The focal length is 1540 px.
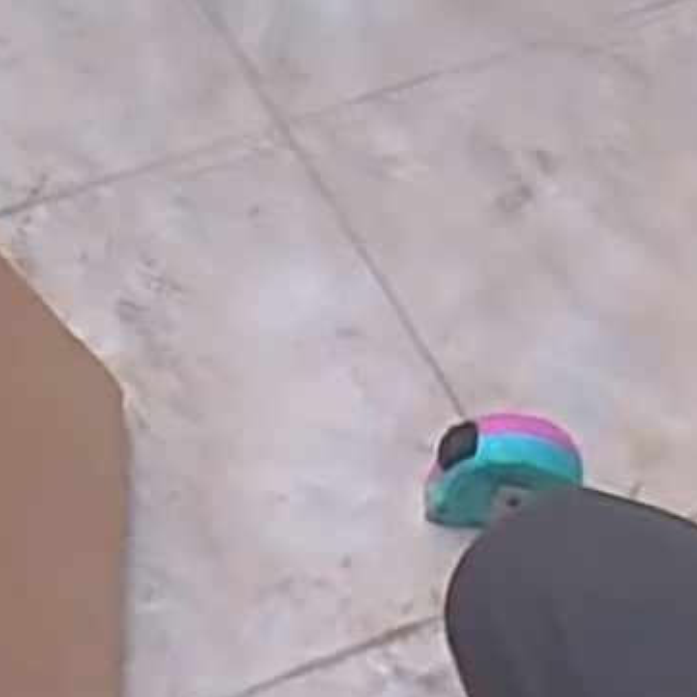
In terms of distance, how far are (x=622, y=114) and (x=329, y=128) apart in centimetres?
20.9

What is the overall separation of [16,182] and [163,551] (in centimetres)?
33.1

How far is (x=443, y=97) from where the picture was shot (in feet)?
3.710

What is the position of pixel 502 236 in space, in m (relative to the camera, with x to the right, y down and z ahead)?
(0.103, -0.076, 1.050)

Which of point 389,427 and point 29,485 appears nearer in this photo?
point 29,485

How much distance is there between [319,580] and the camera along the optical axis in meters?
0.892

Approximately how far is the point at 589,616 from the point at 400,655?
251 millimetres

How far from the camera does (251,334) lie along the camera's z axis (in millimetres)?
1001

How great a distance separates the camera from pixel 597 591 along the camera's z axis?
0.651 m

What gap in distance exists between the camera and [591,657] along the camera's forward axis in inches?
24.73

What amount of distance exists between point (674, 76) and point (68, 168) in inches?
17.67

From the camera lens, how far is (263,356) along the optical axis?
39.05 inches

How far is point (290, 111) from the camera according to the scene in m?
1.152

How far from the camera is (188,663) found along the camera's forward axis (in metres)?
0.868

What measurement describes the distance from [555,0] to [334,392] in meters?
0.416

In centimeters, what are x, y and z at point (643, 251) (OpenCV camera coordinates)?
(19.1, -6.4, 102.6)

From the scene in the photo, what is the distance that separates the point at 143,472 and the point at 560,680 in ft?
1.236

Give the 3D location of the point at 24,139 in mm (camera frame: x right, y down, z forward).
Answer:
(-239, -154, 1116)

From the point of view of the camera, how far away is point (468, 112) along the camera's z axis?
3.678ft
